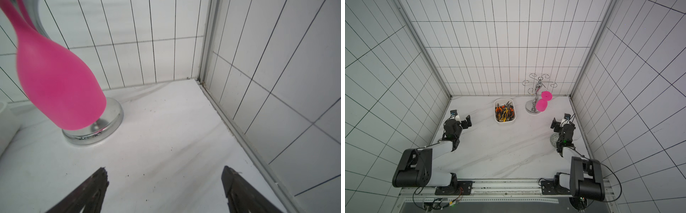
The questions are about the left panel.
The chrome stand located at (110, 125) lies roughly 24.4 centimetres from the fingertips.
